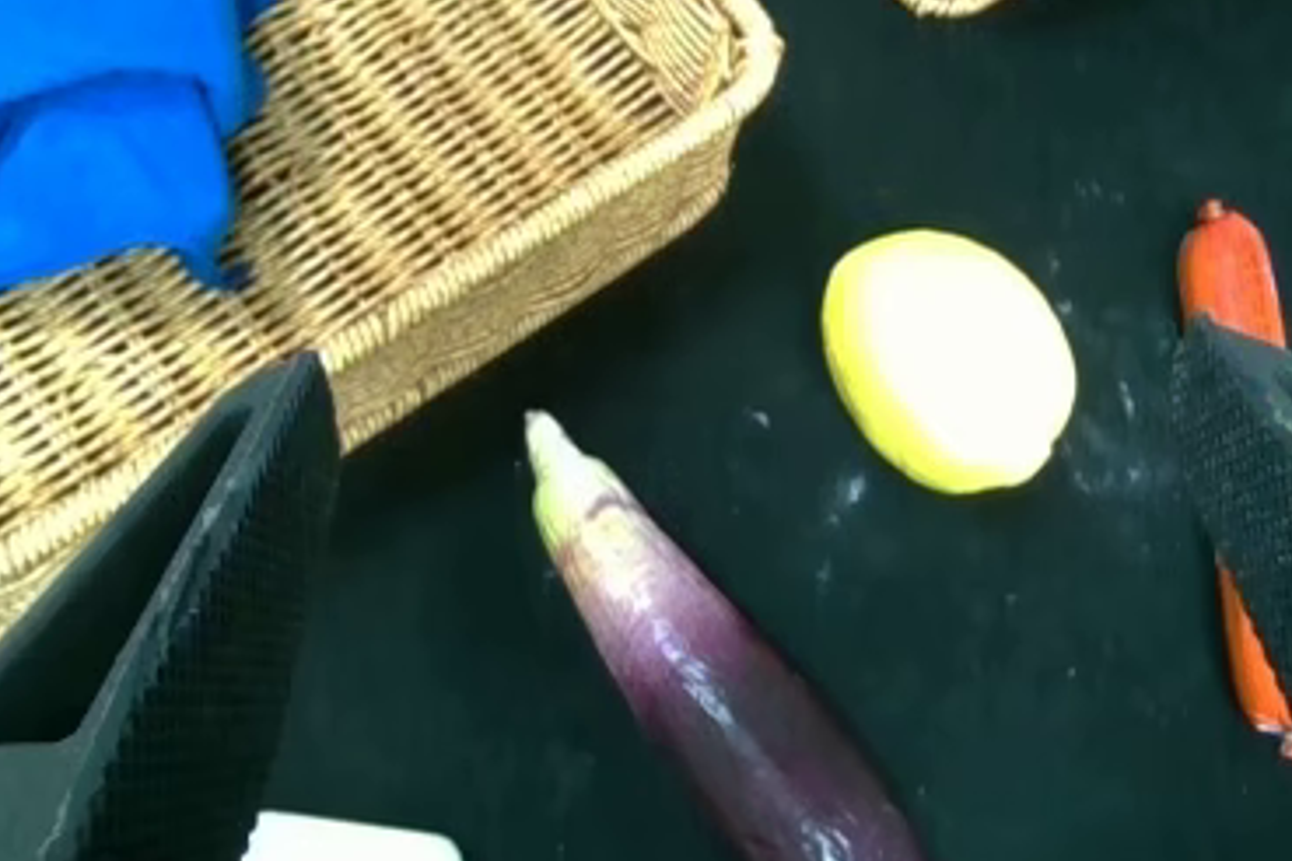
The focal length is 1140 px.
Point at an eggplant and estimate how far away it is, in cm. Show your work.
Position in the image: (733, 715)
Endpoints: (655, 738), (771, 648)
Size in the image = √((771 − 655)² + (738 − 648)²) = 147 px
Real size ≈ 3.8 cm
Depth = focal length × real size / size in the image = 1140 × 3.8 / 147 = 29.5 cm
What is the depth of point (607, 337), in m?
0.354
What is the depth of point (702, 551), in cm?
33.7
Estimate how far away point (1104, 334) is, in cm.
38.0
